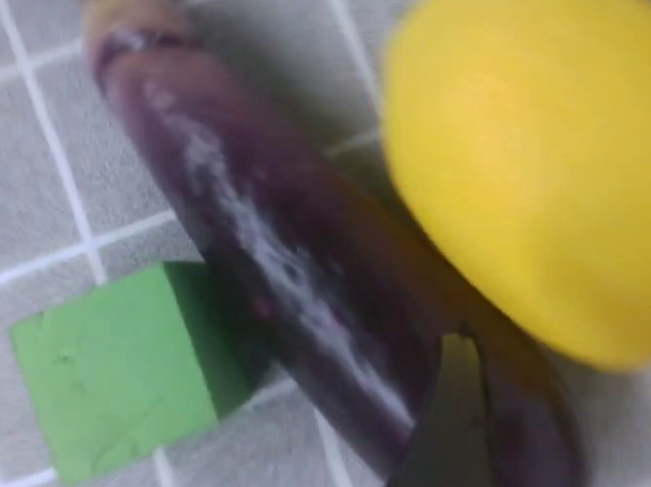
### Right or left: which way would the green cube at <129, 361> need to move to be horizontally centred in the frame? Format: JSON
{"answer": "right"}

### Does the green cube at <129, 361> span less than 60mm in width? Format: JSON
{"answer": true}

